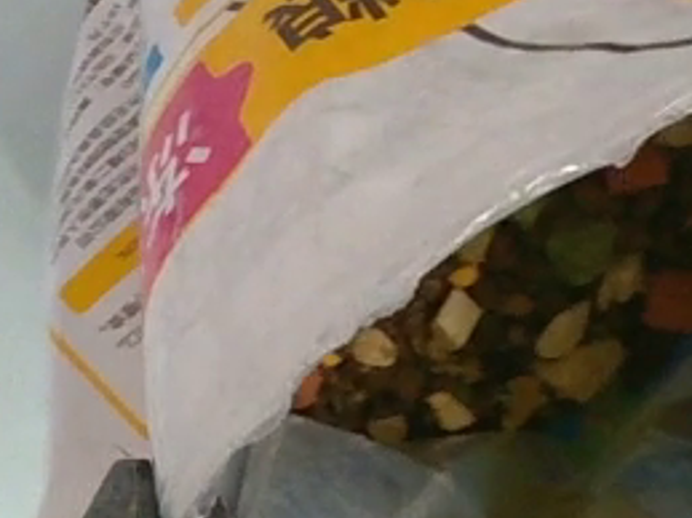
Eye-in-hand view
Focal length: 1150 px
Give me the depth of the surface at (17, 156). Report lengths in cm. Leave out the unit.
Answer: 45
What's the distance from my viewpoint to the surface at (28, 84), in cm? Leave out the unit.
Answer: 45
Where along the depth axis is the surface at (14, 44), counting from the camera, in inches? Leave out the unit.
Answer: 18
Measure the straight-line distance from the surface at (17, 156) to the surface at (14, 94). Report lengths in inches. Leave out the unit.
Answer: 1
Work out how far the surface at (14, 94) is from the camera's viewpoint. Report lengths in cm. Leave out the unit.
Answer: 45
